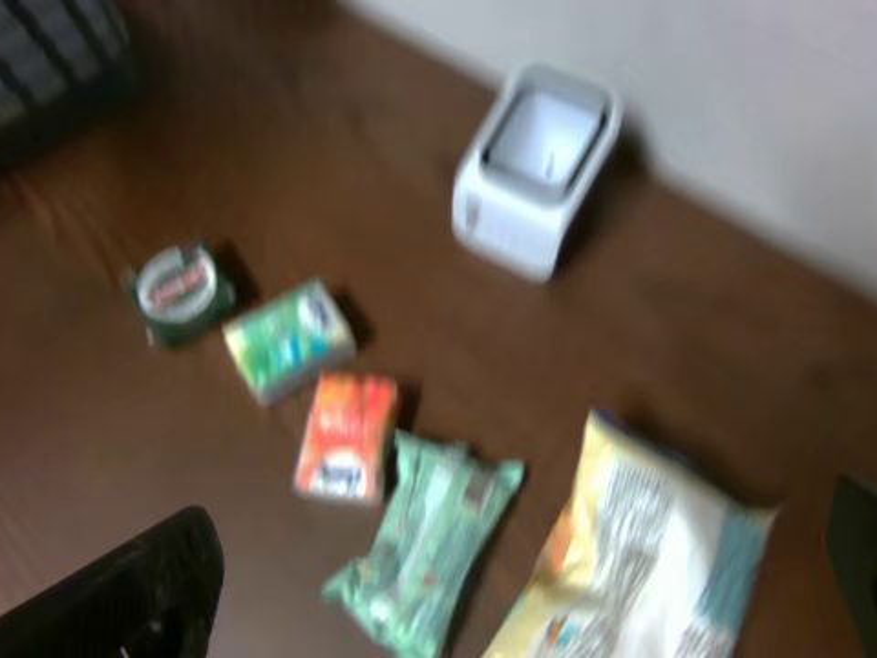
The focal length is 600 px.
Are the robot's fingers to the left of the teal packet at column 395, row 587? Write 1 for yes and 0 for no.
0
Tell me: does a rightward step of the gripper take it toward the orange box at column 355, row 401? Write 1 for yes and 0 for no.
0
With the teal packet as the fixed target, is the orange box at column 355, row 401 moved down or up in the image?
Down
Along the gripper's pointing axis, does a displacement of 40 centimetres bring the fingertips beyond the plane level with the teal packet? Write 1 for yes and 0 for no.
1
